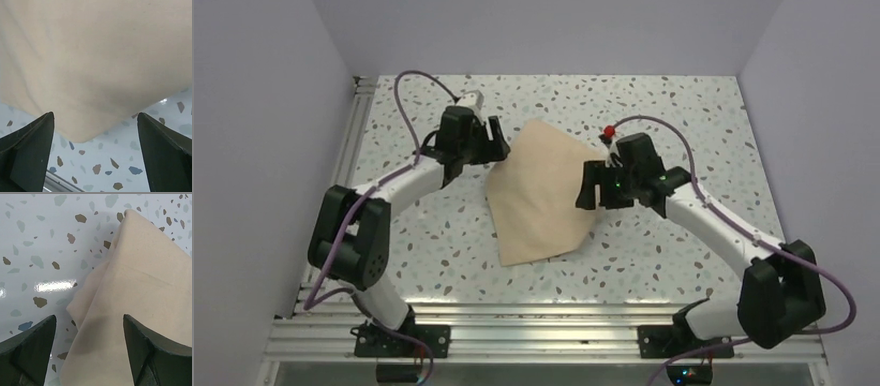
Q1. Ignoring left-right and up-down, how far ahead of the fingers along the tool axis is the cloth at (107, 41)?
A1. 7.9 centimeters

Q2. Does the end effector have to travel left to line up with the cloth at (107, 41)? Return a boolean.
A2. false

